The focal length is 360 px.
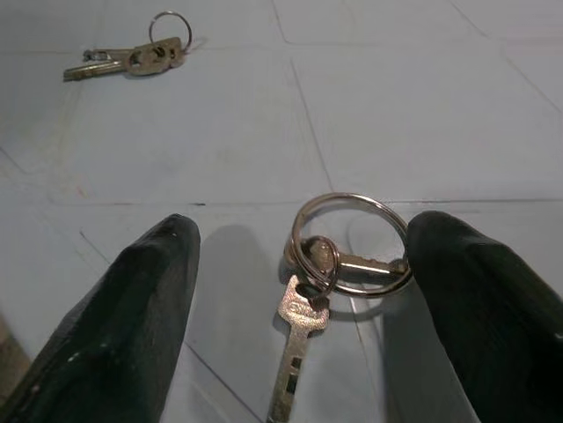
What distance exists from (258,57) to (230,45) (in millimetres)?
20

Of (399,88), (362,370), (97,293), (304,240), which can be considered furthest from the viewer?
(399,88)

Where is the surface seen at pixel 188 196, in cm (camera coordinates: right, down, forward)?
(-3.2, -0.4, 12.9)

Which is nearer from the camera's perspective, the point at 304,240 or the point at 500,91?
the point at 304,240

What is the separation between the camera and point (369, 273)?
10.8cm

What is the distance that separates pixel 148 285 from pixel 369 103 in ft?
0.439

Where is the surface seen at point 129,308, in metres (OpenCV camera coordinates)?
(-0.025, 0.017, 0.061)

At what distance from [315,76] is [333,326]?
12.5cm

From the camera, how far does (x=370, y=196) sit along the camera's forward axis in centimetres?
13.0

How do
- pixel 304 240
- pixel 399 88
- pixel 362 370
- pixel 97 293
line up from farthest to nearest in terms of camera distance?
pixel 399 88 → pixel 304 240 → pixel 362 370 → pixel 97 293

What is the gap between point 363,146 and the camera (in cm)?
14.6

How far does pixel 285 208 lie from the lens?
4.93 inches

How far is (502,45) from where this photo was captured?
197mm

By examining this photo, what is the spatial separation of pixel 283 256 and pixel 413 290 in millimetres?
40

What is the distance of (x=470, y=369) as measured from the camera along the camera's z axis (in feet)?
0.234

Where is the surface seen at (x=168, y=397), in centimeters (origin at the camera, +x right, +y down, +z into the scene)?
(-2.7, 4.6, 8.7)

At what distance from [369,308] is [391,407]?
2.5cm

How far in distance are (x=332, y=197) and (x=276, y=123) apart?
0.151 ft

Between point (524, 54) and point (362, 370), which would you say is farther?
point (524, 54)

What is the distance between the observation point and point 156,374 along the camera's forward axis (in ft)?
0.223

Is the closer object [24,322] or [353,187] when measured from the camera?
[24,322]

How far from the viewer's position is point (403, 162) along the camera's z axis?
0.463 feet

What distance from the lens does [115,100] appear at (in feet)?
0.541
